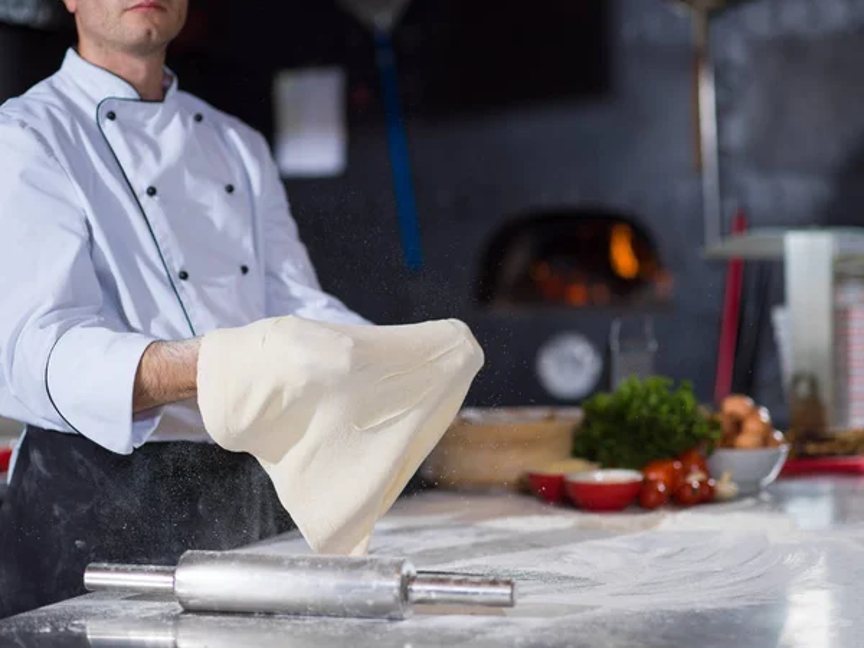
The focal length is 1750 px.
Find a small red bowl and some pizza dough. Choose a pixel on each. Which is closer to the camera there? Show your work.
Small red bowl: pixel (604, 488), depth ~ 277.6 cm
Pizza dough: pixel (336, 412), depth ~ 220.7 cm
Depths: 220.7 < 277.6
Answer: pizza dough
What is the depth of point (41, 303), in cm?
234.0
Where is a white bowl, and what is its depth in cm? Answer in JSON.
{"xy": [749, 467], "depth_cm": 296.7}
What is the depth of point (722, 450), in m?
2.984
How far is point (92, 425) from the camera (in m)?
2.307
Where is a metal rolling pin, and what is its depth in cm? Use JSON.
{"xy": [300, 586], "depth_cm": 207.1}
